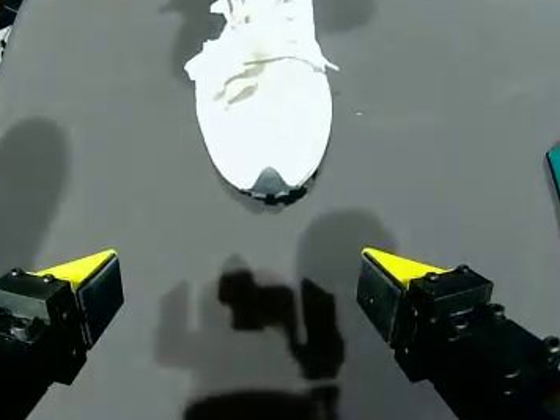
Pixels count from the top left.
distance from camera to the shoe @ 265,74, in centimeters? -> About 21.1 cm.
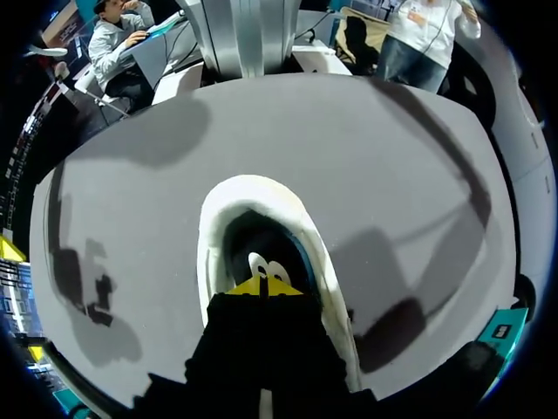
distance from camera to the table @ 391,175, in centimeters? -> About 20.3 cm.
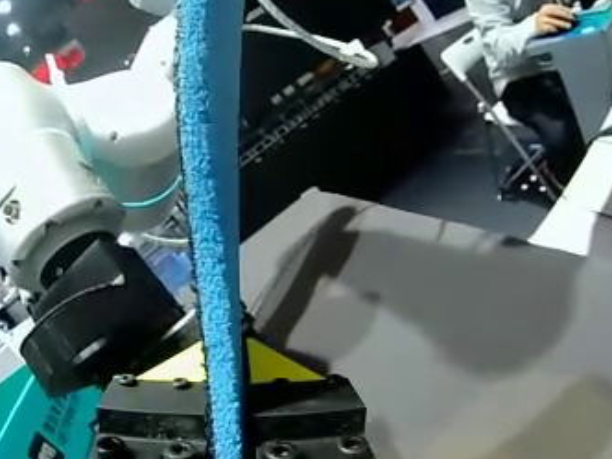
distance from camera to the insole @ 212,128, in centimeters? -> About 5.8 cm.
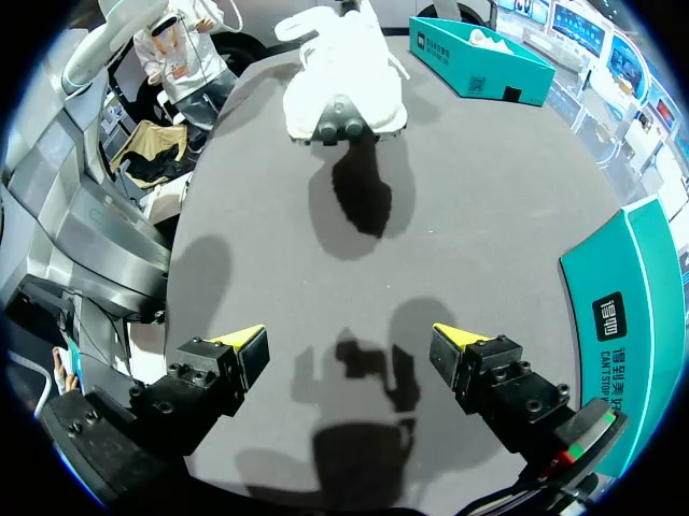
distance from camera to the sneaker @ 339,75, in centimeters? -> About 11.9 cm.
